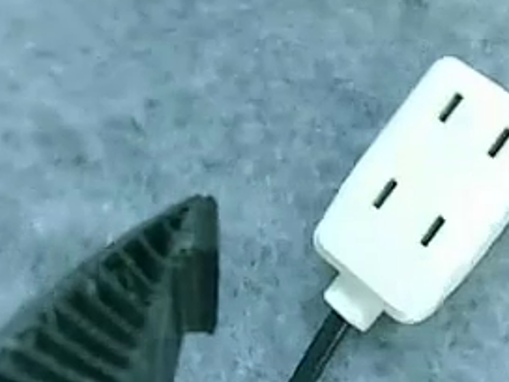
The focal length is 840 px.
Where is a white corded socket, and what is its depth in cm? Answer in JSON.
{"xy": [436, 188], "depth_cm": 16.6}
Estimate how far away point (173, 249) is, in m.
0.110
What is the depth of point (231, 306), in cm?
19.1
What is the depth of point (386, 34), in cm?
20.1
